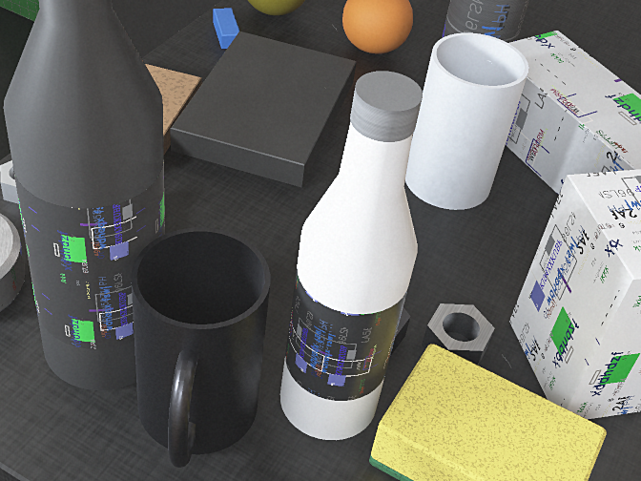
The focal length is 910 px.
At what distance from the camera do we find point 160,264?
0.498 metres

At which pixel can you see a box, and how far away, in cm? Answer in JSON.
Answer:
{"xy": [264, 109], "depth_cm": 72.7}

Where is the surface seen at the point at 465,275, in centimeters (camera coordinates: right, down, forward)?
(10.3, 2.5, 65.2)

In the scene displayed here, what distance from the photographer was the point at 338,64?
784 millimetres

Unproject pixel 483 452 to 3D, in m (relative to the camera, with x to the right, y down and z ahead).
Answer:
(0.089, 0.116, 0.501)

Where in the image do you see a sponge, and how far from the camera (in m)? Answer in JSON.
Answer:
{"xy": [479, 428], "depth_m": 0.512}

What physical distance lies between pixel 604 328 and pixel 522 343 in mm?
105

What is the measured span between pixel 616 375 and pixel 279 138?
1.004 ft

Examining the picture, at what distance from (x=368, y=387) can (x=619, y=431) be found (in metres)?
0.172

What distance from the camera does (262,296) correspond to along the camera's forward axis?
46.6 cm

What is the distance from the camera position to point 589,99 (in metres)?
0.705

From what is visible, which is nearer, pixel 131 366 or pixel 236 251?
pixel 236 251

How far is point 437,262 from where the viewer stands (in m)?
0.658

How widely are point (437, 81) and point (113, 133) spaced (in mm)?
289

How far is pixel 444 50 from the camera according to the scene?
669 millimetres

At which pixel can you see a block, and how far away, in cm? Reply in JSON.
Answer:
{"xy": [225, 26], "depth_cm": 82.3}

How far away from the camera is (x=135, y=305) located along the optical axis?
18.21 inches

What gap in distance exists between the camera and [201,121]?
27.84 inches

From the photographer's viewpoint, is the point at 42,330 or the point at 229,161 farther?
the point at 229,161

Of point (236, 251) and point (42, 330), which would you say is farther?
point (42, 330)
